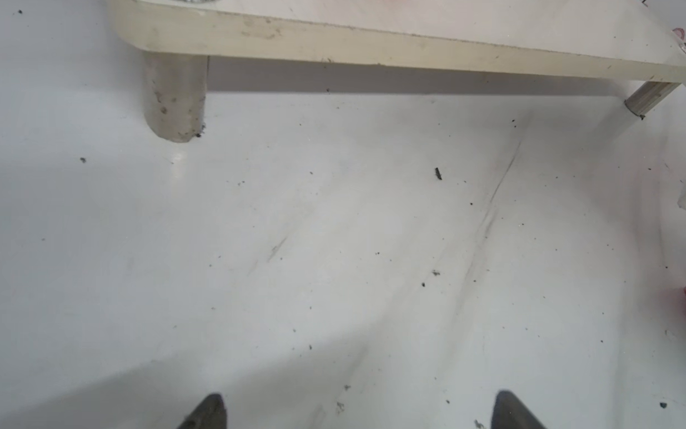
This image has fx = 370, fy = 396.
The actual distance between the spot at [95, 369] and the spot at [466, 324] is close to 14cm.
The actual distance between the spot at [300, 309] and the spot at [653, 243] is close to 27cm.
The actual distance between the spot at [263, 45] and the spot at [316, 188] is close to 7cm.
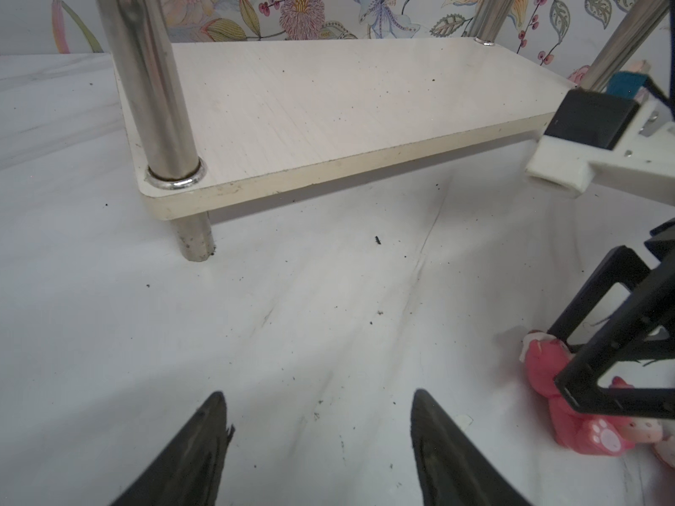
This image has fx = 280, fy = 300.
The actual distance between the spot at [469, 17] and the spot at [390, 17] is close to 24cm.
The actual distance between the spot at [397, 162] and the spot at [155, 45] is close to 17cm.
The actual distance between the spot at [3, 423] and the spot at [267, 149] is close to 19cm.
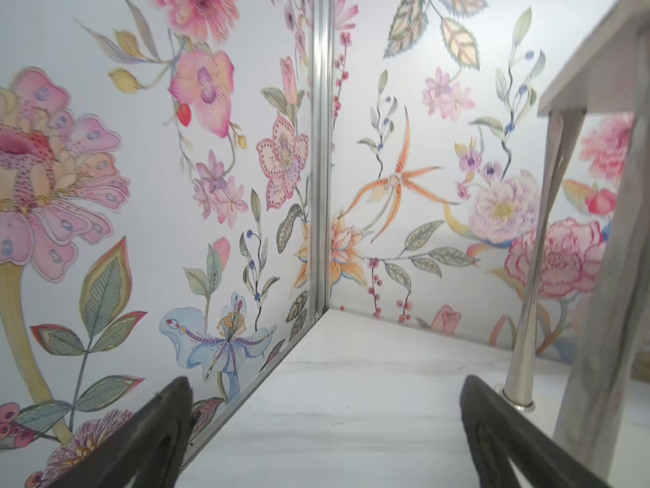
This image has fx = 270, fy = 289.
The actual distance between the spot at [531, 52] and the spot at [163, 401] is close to 62cm.
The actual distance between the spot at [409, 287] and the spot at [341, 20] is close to 52cm.
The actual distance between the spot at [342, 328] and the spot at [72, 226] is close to 43cm.
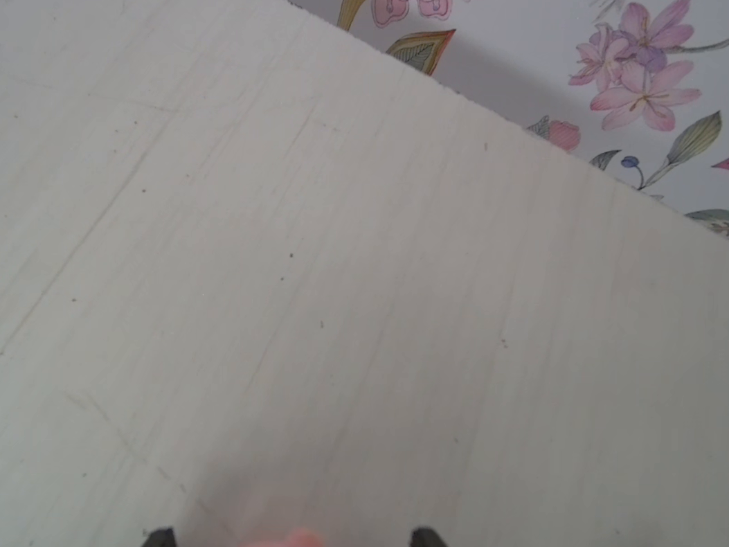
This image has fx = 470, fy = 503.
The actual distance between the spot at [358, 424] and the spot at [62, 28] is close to 14cm.
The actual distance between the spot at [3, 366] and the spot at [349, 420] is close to 8cm.
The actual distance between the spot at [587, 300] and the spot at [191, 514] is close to 13cm.
